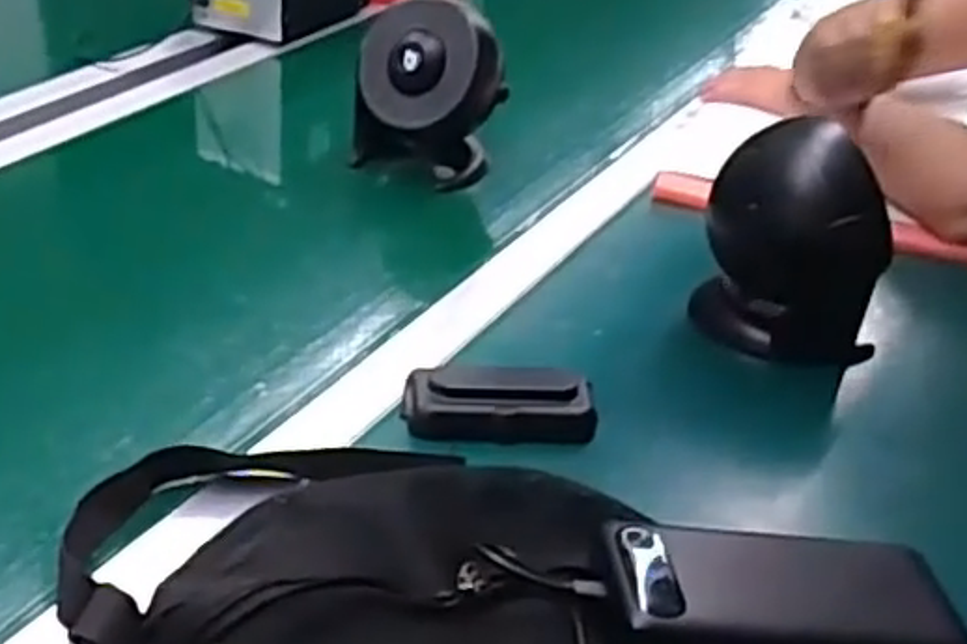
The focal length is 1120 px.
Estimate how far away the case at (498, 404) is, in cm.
63.4
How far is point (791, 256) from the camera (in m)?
0.652
